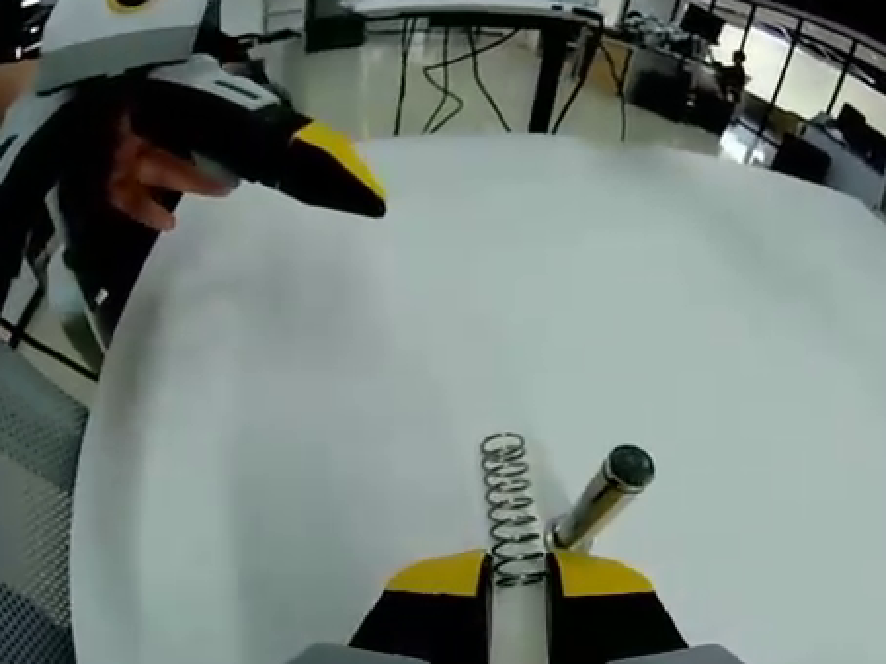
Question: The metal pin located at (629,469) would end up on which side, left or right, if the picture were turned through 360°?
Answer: Right.

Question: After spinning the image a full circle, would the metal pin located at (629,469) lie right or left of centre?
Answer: Right.

